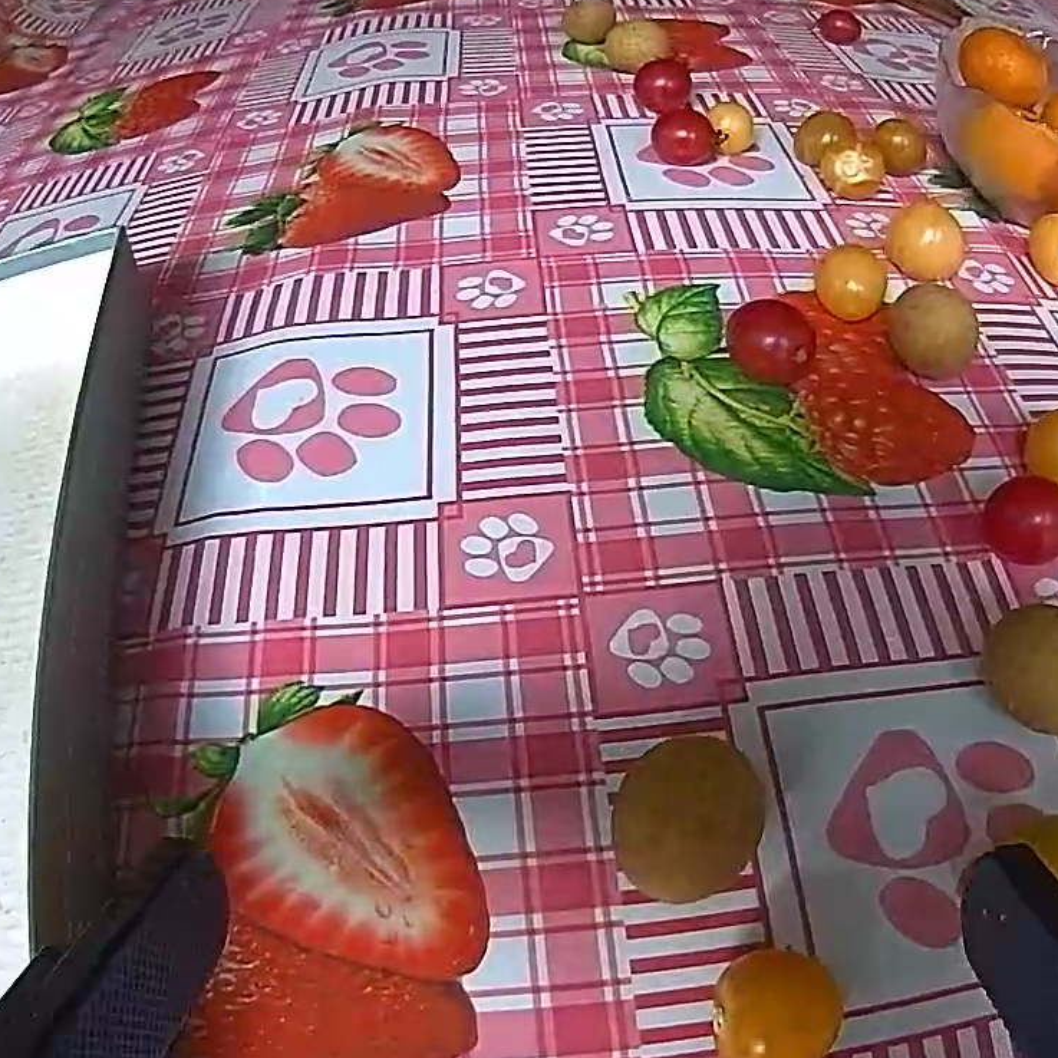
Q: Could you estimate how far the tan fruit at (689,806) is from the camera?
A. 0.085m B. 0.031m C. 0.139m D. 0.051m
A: C. 0.139m
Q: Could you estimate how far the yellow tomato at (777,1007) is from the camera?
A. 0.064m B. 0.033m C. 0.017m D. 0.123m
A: D. 0.123m
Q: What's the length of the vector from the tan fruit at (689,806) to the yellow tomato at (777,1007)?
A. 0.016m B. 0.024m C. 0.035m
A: C. 0.035m
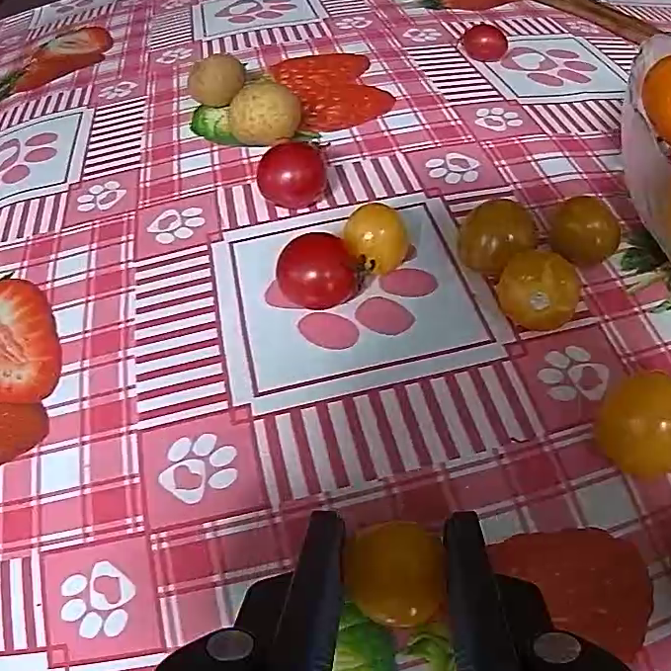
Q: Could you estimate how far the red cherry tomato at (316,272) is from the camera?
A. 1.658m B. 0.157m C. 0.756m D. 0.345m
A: B. 0.157m
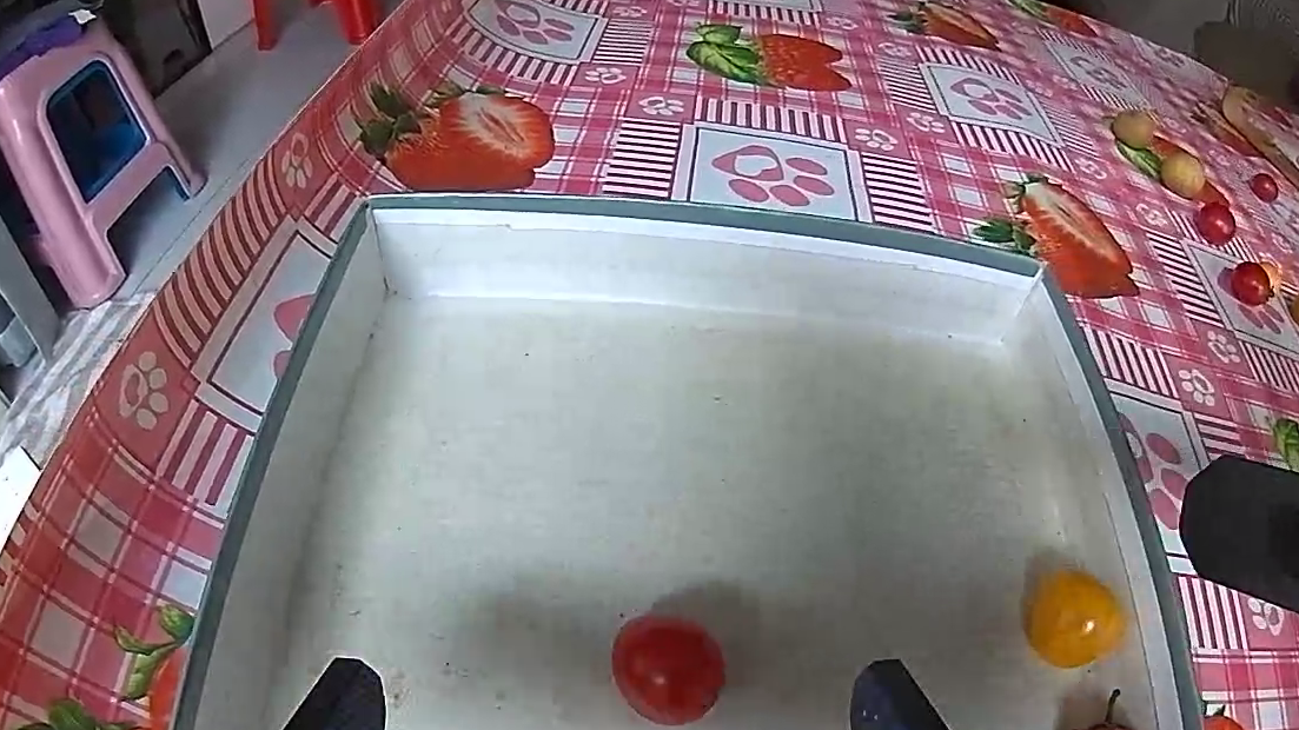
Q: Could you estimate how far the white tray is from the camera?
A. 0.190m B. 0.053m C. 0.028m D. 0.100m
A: A. 0.190m
